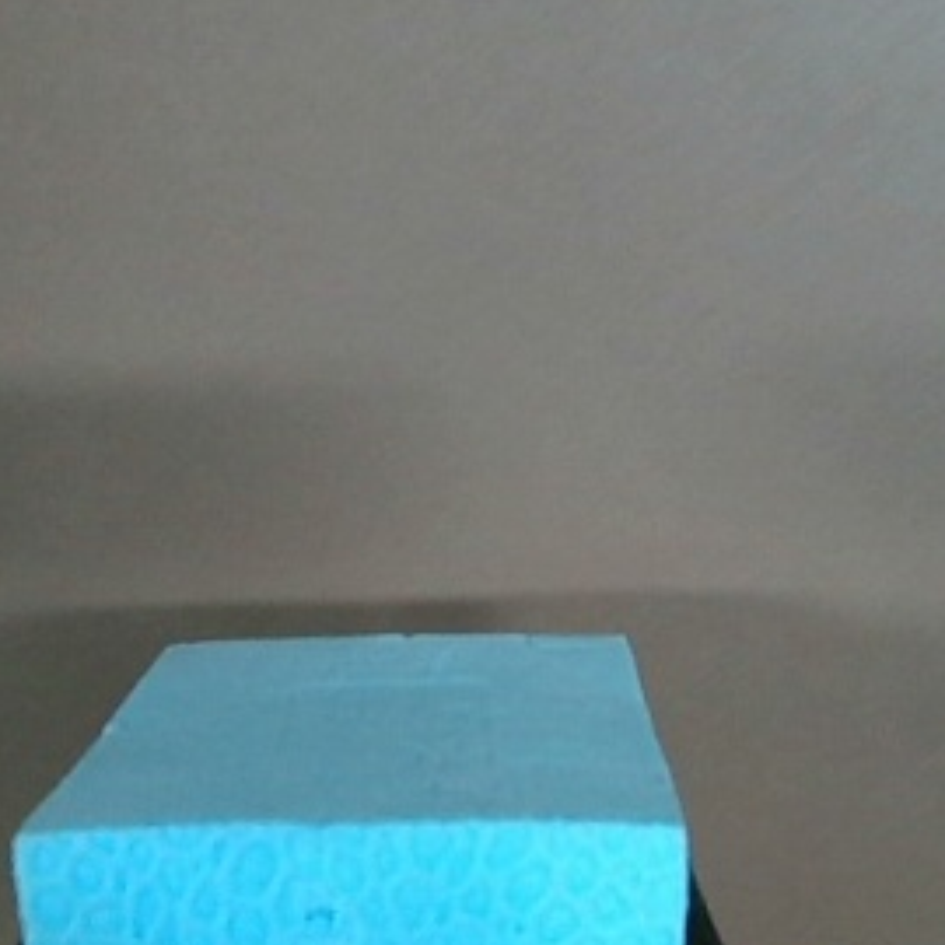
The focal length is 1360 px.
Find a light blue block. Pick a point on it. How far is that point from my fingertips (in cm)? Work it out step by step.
Where the fingertips would meet: at (388, 880), depth ≈ 16.4 cm
Light blue block: at (355, 887), depth ≈ 12.6 cm
Ahead = object depth - fingertip depth = 12.6 - 16.4 = -3.8 cm
Right of the fingertips ≈ -0.1 cm
Down from the fingertips ≈ -1.3 cm
Distance = √(ahead² + right² + down²) = √((-3.8)² + (-0.1)² + (-1.3)²) = 4.0 cm
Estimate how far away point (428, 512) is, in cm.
23.0
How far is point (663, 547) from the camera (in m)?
0.229
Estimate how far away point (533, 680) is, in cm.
16.9
